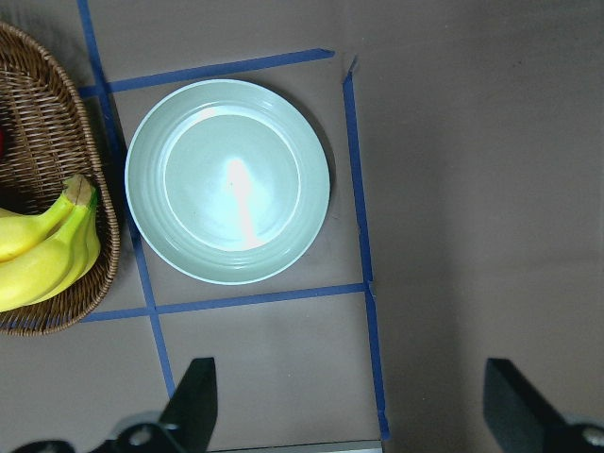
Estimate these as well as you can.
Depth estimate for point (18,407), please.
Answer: From where the picture was taken, point (18,407) is about 50.3 cm away.
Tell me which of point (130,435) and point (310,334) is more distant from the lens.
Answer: Between point (310,334) and point (130,435), the one that lies farther from the camera is point (310,334).
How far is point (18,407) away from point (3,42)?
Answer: The segment joining point (18,407) and point (3,42) has a length of 39.7 cm.
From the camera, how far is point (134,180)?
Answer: Relative to the camera, point (134,180) sits at a depth of 42.4 cm.
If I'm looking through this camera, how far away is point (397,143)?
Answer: The z-distance from the camera to point (397,143) is 42.8 cm.
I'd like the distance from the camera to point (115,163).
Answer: The distance between the lens and point (115,163) is 43.9 cm.
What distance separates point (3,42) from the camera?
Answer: The z-distance from the camera to point (3,42) is 39.3 cm.
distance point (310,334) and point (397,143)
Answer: distance from point (310,334) to point (397,143) is roughly 22.1 cm
